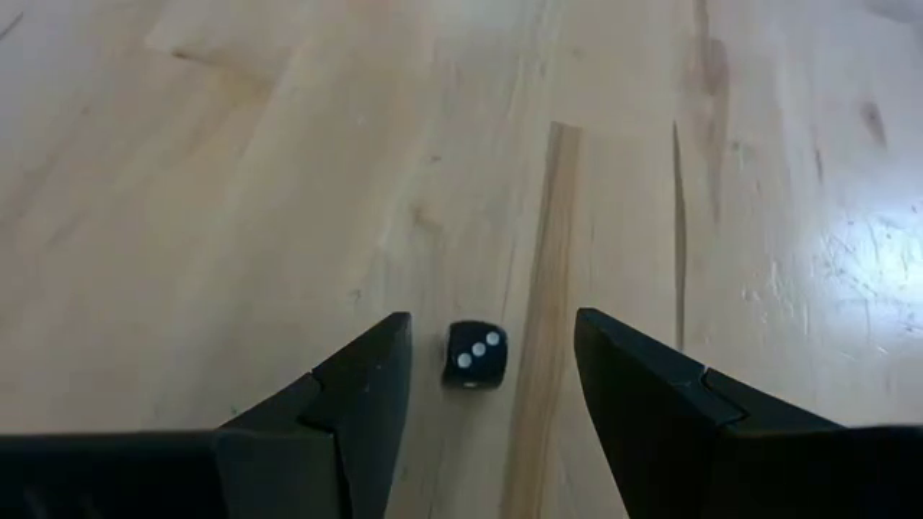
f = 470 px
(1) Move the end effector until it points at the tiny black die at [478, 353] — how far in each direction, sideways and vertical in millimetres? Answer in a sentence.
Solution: Shift 6mm to the left and 2mm down.
